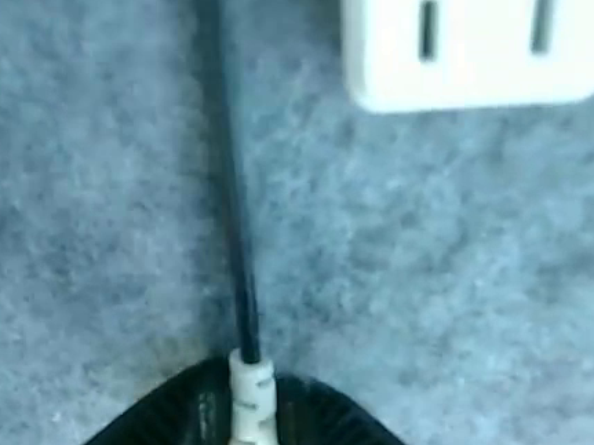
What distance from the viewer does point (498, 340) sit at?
0.397 feet

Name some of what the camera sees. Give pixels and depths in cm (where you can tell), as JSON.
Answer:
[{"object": "black cord", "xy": [234, 178]}, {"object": "white socket", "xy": [485, 13], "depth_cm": 8.3}]

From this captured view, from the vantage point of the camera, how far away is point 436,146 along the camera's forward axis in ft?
0.341

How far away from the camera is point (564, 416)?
0.128m

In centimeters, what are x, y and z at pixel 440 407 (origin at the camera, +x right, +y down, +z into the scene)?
(3.0, 3.9, 13.1)

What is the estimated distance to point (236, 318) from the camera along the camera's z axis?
12.0 cm

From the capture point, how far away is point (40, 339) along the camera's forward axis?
130mm

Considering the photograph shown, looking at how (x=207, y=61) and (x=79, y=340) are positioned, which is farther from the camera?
(x=79, y=340)

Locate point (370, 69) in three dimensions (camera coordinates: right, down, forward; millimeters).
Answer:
(10, -21, 87)

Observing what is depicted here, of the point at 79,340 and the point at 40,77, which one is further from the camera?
the point at 79,340

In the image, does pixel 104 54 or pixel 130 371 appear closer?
pixel 104 54

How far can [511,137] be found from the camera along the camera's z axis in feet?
0.334

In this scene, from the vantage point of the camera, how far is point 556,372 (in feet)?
0.404

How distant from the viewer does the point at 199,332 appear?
0.411 feet

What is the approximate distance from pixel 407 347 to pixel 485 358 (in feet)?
0.051

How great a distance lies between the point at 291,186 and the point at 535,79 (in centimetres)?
4.3
